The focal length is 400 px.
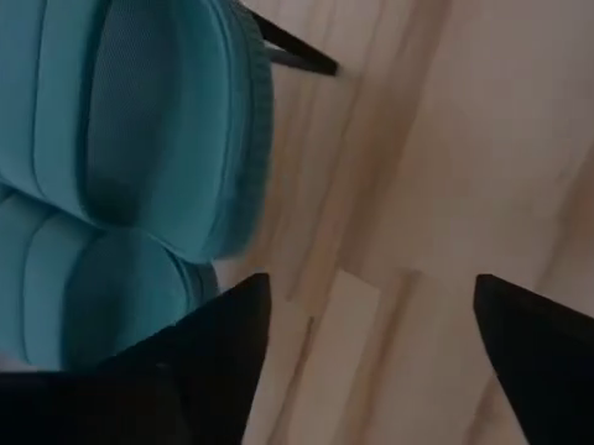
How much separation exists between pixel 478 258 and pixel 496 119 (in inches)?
3.59

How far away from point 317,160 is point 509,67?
0.504 feet

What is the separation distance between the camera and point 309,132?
1.082 feet

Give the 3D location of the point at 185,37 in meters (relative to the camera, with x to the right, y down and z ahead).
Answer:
(-0.037, -0.061, 0.136)

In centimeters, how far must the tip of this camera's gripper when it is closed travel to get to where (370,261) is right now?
20.2

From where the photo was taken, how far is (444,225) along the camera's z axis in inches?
10.55

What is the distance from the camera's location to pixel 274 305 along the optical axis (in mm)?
371

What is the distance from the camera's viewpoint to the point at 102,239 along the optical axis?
0.536 ft

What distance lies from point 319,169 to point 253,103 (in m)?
0.21

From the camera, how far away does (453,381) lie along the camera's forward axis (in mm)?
274

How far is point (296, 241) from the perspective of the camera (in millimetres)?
349

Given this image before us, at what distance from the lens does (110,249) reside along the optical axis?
6.53 inches

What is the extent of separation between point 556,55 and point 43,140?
0.26 meters

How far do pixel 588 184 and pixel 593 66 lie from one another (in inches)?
2.62

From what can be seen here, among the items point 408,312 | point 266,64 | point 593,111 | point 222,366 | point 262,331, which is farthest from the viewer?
point 408,312

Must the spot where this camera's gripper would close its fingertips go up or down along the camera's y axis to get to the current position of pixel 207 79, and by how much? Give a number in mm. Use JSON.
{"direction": "up", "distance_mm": 66}

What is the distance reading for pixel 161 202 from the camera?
15.4 centimetres

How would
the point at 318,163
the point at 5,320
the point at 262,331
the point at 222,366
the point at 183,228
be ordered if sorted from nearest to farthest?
the point at 222,366, the point at 262,331, the point at 183,228, the point at 5,320, the point at 318,163

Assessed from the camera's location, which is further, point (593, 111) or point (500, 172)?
point (500, 172)

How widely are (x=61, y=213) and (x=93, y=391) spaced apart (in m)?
0.15

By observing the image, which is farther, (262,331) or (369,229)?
(369,229)

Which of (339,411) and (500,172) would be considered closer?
(500,172)

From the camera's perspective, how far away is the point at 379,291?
0.30 metres

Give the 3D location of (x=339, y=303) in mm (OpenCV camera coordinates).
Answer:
(36, 67, 327)

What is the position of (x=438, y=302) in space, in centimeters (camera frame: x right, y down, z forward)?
(10.1, 5.7, 27.6)

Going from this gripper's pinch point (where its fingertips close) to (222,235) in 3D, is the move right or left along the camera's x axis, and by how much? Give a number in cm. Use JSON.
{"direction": "left", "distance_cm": 4.6}

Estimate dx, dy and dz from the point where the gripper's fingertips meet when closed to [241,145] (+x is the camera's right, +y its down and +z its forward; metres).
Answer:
(-0.038, -0.044, 0.017)
